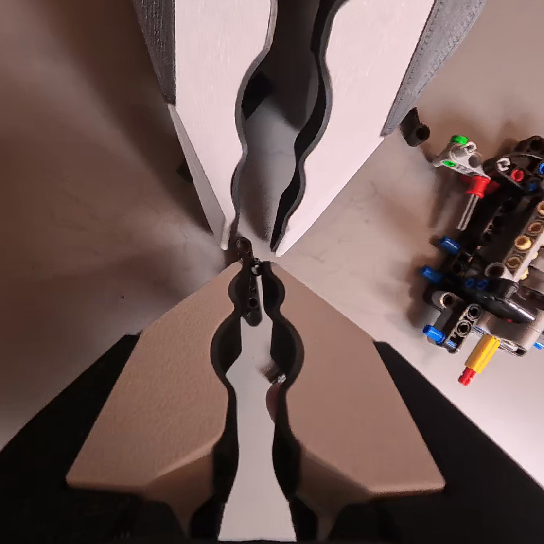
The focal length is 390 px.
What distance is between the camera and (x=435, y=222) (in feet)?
0.627

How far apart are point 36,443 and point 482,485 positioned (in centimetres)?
7.6

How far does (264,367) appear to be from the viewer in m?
0.182

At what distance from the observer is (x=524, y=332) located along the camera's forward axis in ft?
0.511

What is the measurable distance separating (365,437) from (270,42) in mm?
103

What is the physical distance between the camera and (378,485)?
0.203 feet

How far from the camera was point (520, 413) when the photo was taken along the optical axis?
0.652ft

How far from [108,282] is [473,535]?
159 millimetres

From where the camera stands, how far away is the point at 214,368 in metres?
0.085

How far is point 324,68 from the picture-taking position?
117 millimetres

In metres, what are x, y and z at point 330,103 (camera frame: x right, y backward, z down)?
(0.017, -0.123, -0.050)

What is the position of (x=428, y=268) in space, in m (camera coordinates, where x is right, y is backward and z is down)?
(0.071, -0.184, -0.001)

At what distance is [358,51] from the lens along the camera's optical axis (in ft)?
0.376

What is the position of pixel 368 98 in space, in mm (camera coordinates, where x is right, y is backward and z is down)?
(28, -123, -51)

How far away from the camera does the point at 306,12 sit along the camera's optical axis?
0.596ft
